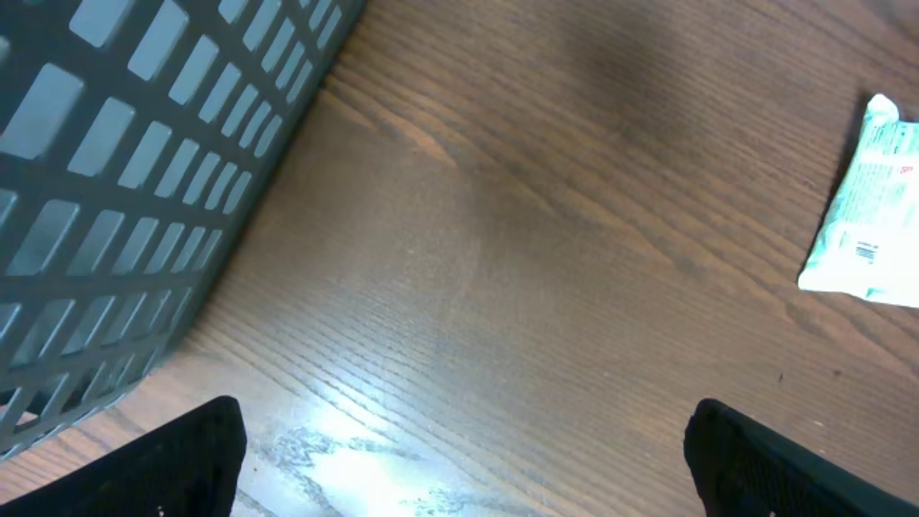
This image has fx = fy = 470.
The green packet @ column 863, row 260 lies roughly 35 centimeters from the fingertips.
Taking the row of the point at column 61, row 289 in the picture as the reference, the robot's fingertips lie below it.
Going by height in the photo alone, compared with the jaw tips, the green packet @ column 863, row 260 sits higher.
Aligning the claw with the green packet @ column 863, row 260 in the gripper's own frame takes 27 centimeters right and 7 centimeters down.
